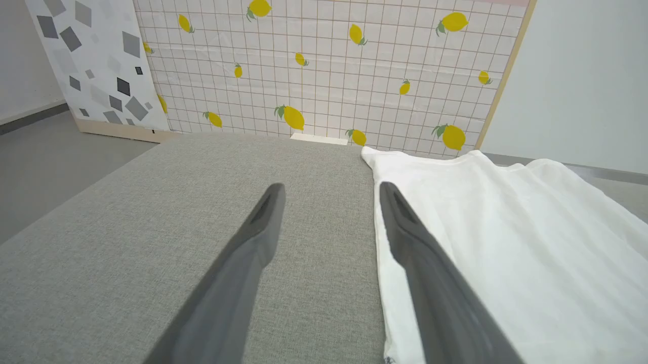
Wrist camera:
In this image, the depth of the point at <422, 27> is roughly 29.2 inches.
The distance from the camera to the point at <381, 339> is 7.0 inches.
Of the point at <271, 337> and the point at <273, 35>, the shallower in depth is the point at <271, 337>.
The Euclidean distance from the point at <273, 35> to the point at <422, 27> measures 18.8 inches.
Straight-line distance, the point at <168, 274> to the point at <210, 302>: 7.8 inches.
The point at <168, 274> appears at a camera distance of 8.5 inches.
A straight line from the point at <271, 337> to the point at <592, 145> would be 56.8 inches long.
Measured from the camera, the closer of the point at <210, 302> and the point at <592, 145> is the point at <210, 302>.
